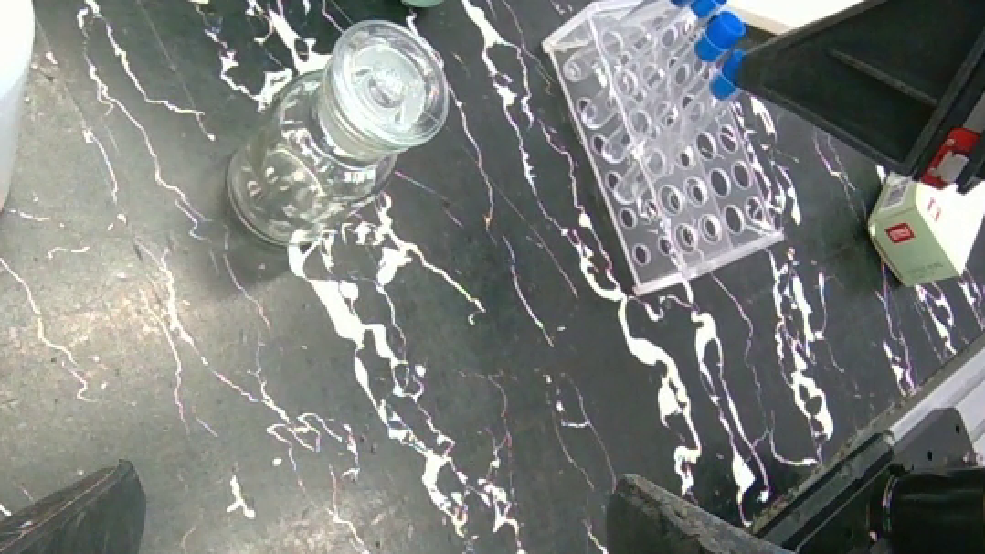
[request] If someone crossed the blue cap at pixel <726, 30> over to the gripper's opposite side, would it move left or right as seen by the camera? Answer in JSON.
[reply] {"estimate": "left"}
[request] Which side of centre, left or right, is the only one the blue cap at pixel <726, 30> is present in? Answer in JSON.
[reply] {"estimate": "right"}
